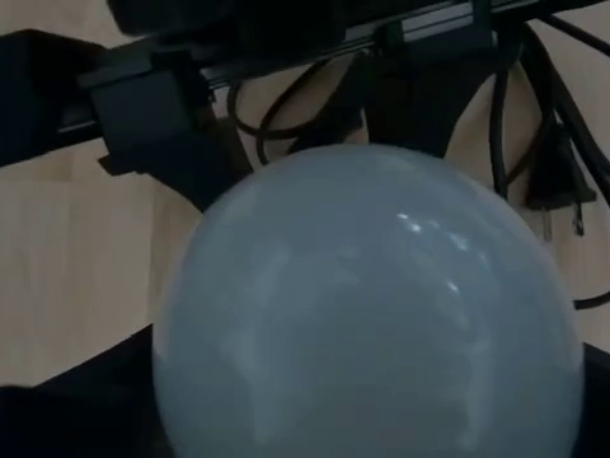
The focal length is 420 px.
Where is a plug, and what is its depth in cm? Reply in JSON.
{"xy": [558, 190], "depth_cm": 18.8}
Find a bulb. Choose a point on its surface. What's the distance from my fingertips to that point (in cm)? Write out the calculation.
Where the fingertips would meet: at (338, 302), depth ≈ 10.9 cm
Bulb: at (366, 336), depth ≈ 5.8 cm
Forward = object depth - fingertip depth = 5.8 - 10.9 = -5.1 cm
Right of the fingertips ≈ -0.1 cm
Down from the fingertips ≈ -0.4 cm
Straight-line distance = sqrt(forward^2 + right^2 + down^2) = sqrt((-5.1)^2 + (-0.1)^2 + (-0.4)^2) = 5.1 cm
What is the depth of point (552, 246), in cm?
19.7
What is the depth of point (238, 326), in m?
0.059
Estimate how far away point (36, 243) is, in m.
0.207
